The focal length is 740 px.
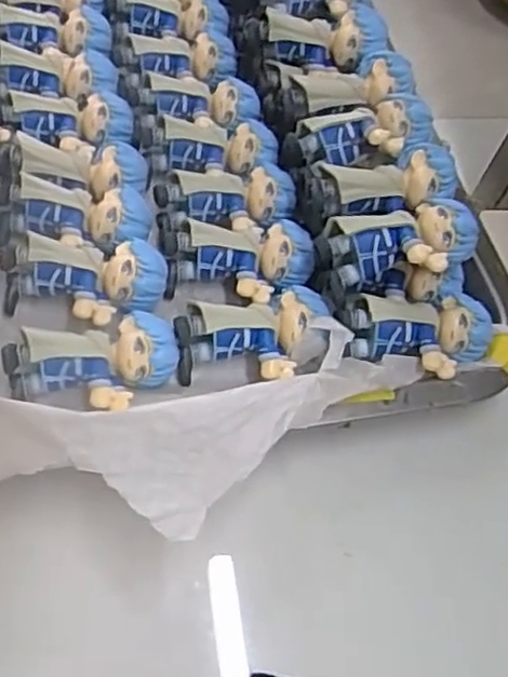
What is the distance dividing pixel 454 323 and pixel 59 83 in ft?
0.680

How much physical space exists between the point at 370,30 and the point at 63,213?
0.162 m

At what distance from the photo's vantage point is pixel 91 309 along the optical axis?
11.06 inches

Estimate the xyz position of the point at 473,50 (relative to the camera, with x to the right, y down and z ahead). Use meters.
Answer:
(0.134, -0.176, 0.455)

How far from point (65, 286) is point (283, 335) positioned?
86 millimetres

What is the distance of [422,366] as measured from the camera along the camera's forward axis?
0.286 metres

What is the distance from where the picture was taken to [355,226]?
0.928 ft

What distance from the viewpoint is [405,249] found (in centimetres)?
27.7

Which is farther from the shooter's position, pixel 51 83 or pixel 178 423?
pixel 51 83

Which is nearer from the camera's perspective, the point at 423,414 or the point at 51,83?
the point at 423,414

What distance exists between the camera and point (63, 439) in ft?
0.735

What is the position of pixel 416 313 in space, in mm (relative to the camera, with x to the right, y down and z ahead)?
(62, -10, 286)

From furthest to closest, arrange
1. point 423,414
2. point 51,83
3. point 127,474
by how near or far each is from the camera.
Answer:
point 51,83 → point 423,414 → point 127,474

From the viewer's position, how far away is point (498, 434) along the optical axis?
11.63 inches

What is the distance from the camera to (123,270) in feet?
0.937

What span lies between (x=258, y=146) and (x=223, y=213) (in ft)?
0.128

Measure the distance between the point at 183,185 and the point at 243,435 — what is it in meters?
0.126

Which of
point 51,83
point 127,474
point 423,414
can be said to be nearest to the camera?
point 127,474

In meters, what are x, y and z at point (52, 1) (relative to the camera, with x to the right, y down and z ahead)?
(-0.101, -0.170, 0.367)

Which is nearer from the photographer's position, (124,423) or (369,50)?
(124,423)

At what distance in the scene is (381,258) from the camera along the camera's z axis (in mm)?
286

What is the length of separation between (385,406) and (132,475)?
0.103 metres

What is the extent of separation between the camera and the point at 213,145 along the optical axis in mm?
327
